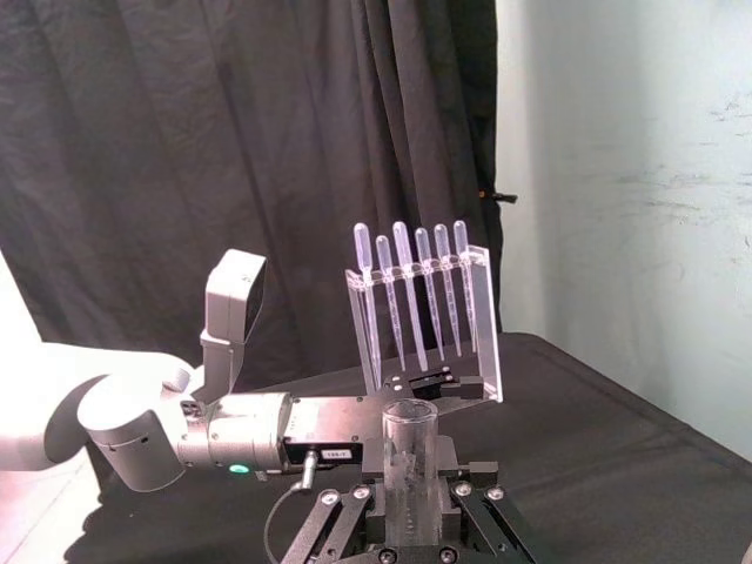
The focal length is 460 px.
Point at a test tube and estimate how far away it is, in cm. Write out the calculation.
Location: (421, 425)
Edge pixels: (385, 473), (436, 471)
Size in the image = √((436 − 385)² + (473 − 471)²) = 51 px
Actual size ≈ 1.7 cm
Depth = focal length × actual size / size in the image = 460 × 1.7 / 51 = 15.3 cm
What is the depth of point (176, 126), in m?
1.10
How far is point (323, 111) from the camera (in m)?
1.08
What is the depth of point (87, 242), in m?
1.17
